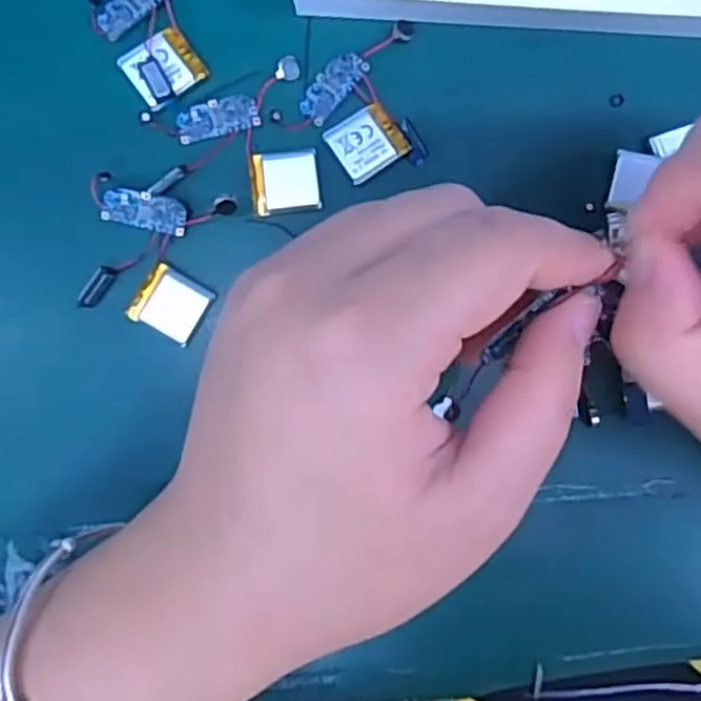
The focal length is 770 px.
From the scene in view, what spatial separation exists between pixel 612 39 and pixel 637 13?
0.013m

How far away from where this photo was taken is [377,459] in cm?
14.9

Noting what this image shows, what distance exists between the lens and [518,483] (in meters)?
0.166

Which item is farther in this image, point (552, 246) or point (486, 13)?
point (486, 13)

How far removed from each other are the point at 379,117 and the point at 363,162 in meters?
0.017

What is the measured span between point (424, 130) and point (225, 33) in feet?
0.254

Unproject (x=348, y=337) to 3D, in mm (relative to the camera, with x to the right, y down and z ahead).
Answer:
(1, -4, 143)

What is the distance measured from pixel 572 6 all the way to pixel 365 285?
0.572ft

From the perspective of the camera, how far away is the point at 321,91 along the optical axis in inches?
10.33

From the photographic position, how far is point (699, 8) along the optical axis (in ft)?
0.834

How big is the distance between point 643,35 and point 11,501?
0.898ft

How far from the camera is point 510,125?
0.865ft

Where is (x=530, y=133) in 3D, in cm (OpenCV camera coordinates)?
(6.6, -7.9, 26.3)

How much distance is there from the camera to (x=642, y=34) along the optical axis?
0.258m

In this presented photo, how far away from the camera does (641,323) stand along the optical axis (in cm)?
16.7

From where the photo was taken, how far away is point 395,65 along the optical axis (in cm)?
26.0

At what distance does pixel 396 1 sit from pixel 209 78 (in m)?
0.071

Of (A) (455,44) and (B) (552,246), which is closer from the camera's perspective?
(B) (552,246)

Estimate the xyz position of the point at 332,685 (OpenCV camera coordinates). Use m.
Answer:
(-0.004, 0.112, 0.282)

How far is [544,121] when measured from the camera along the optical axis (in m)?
0.263
